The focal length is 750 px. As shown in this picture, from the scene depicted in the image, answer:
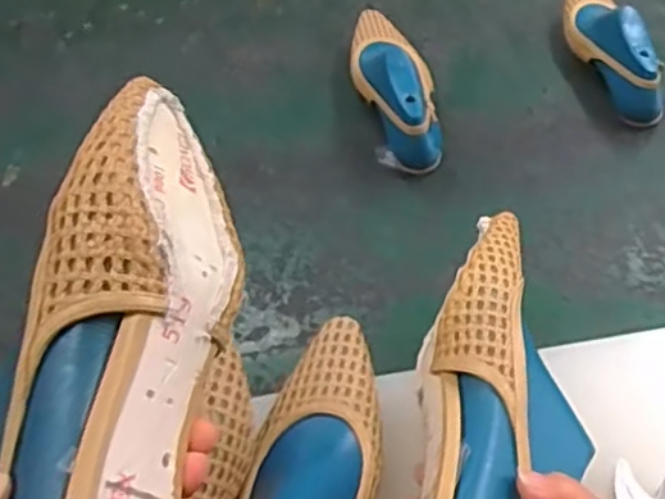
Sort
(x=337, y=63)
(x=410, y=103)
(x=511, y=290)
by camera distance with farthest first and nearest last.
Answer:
(x=337, y=63)
(x=410, y=103)
(x=511, y=290)

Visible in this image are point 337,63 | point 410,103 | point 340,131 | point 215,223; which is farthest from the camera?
point 337,63

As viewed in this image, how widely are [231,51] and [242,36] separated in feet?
0.117

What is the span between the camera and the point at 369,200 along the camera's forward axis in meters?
0.772

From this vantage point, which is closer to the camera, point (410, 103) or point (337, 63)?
point (410, 103)

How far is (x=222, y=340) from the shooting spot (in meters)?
0.365

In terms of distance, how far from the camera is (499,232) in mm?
507

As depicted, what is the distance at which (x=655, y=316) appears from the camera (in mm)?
608

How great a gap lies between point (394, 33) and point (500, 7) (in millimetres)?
192

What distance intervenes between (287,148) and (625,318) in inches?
16.30

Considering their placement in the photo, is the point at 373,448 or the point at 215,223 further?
the point at 373,448

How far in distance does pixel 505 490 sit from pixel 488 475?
1.2cm

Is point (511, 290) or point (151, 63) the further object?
point (151, 63)

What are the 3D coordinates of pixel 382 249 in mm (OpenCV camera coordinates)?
(49, 0, 720)

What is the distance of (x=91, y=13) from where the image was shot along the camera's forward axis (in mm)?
1071

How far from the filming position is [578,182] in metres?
0.744

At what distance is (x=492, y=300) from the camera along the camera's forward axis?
0.456 meters

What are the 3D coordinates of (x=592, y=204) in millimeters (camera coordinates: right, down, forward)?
(260, -44, 718)

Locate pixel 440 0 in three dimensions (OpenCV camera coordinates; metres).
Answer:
(0.149, -0.345, 1.011)

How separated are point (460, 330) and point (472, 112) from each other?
454 millimetres

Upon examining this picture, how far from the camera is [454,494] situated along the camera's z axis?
397mm

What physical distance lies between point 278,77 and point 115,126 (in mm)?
594

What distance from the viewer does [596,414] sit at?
1.655ft
